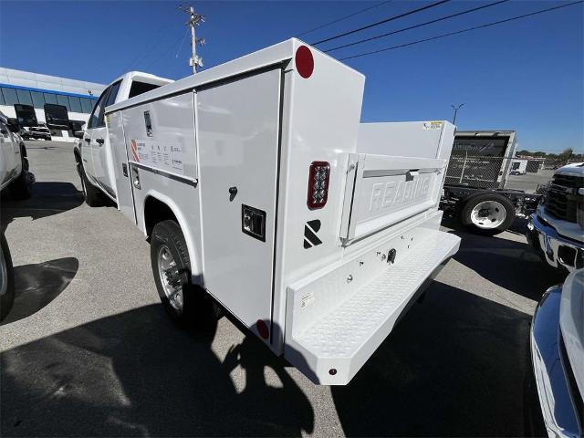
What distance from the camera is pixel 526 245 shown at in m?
5.73

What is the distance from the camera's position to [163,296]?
268cm

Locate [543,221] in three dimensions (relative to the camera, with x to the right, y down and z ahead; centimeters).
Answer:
(334, 3, 367)

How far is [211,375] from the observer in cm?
207

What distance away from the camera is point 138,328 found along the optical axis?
2.52m

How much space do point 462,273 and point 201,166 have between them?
4.15 meters

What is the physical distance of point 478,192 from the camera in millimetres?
6148

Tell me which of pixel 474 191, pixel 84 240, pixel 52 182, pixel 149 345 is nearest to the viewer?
pixel 149 345

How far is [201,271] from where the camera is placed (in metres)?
2.03

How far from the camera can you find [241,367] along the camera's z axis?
216 centimetres

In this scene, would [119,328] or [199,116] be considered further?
[119,328]

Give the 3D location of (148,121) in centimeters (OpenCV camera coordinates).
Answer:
(-125, -84, 240)

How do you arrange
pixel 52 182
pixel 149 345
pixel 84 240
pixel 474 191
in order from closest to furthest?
pixel 149 345
pixel 84 240
pixel 474 191
pixel 52 182

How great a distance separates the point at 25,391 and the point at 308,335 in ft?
6.53

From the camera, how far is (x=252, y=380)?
2066 millimetres

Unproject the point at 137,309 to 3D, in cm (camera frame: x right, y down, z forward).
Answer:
(-155, 91, 277)

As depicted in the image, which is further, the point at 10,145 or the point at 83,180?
the point at 83,180

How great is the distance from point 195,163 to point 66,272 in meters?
2.87

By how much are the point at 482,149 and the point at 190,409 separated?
9.01 metres

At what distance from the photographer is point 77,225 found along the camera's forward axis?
16.7 feet

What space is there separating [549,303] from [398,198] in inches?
46.2

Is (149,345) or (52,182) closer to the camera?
(149,345)

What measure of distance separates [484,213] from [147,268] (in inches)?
272
